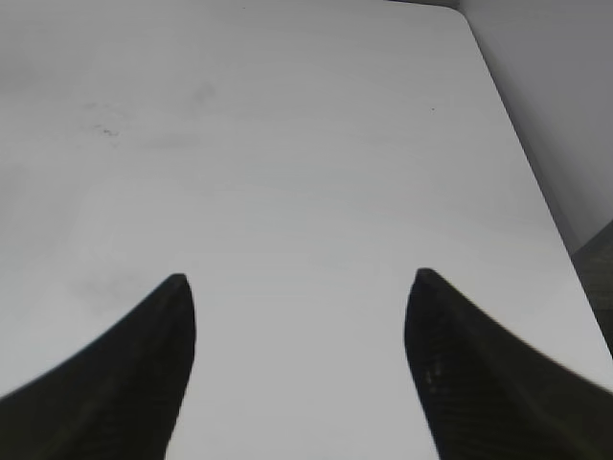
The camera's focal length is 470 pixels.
Looking at the surface at (589,128) and the surface at (32,400), the one further back is the surface at (589,128).
By my estimate, the surface at (549,175) is 0.498 m from the camera.
The surface at (408,74) appears at a camera distance of 0.539 m.
